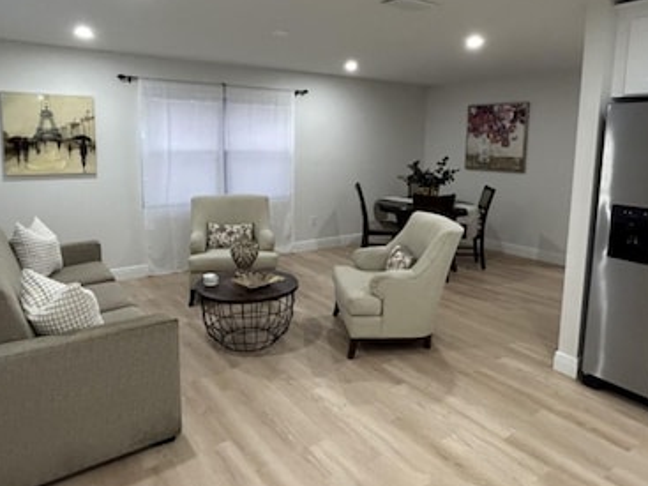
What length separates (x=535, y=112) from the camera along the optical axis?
5.82 meters

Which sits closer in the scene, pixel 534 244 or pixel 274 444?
pixel 274 444

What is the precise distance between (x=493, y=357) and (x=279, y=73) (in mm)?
4119

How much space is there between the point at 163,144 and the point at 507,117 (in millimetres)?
4461

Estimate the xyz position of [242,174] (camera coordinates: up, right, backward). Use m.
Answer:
(0.88, -1.01, -5.60)

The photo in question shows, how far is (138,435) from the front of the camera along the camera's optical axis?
7.65 feet

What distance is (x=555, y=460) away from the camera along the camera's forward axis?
2402 millimetres

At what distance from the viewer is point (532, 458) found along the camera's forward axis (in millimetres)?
2410

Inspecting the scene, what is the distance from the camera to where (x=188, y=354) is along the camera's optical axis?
339cm

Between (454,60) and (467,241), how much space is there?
2.50 metres

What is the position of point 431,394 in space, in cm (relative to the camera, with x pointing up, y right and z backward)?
(-92, 66, -295)

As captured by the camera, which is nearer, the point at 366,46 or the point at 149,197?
the point at 366,46

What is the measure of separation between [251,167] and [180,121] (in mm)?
1035

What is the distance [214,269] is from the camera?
4.25 m

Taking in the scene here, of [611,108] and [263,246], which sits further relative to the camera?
[263,246]

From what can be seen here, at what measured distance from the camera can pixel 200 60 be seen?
4947mm

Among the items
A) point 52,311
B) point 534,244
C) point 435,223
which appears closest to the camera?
point 52,311

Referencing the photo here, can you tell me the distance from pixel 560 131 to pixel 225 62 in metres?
4.18

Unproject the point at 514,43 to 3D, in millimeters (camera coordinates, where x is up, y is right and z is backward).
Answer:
(1790, 1693, -3945)

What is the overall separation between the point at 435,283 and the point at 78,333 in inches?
89.9

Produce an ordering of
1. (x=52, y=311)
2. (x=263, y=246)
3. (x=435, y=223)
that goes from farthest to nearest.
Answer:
(x=263, y=246) > (x=435, y=223) > (x=52, y=311)

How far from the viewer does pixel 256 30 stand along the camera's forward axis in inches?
140

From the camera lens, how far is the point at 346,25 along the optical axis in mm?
3382
